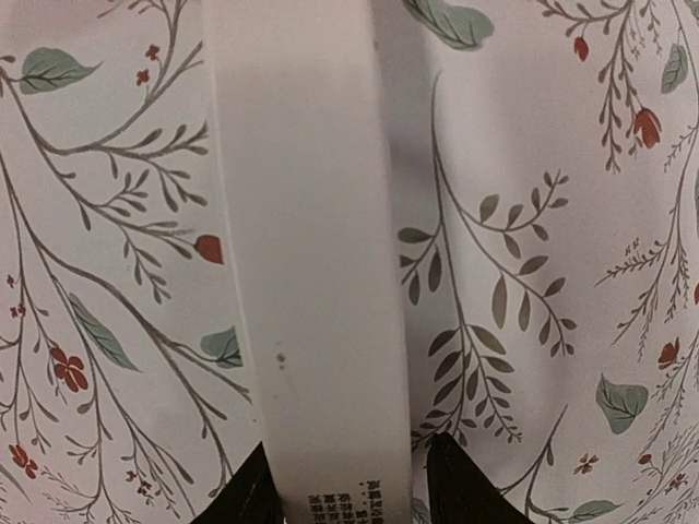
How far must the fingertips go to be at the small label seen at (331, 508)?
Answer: Around 0.027 m to the small label seen at (331, 508).
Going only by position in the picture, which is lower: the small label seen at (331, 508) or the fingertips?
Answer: In the picture, the small label seen at (331, 508) appears lower than the fingertips.
